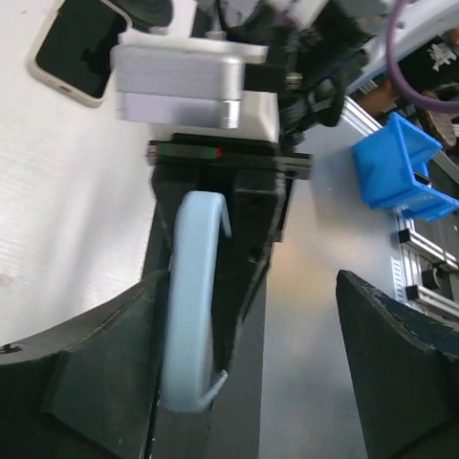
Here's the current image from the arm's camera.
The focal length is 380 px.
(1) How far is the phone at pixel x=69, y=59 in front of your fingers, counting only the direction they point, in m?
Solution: About 0.308m along the axis.
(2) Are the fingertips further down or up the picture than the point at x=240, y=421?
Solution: In the picture, the fingertips appear further up.
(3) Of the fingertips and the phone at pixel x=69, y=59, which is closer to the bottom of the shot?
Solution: The fingertips are nearer the bottom of the shot than the phone at pixel x=69, y=59.
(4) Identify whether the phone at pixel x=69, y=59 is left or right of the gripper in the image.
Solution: Hmm, left.
